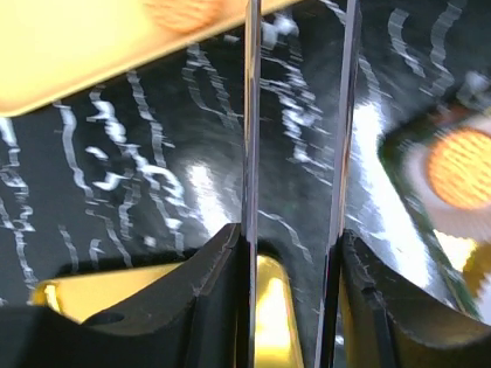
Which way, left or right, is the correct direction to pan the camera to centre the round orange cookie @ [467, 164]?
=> Right.
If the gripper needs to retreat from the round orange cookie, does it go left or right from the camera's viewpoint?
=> Left.
